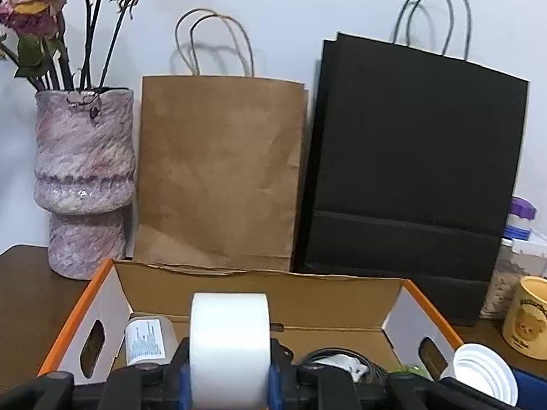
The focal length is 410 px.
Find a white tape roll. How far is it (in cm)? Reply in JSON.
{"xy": [228, 325], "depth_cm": 12.9}
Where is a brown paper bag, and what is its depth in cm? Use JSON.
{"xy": [219, 146], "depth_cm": 48.6}
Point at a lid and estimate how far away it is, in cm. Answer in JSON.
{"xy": [520, 206], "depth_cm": 43.8}
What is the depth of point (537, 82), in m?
0.462
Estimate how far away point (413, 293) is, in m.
0.411
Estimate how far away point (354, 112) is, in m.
0.415
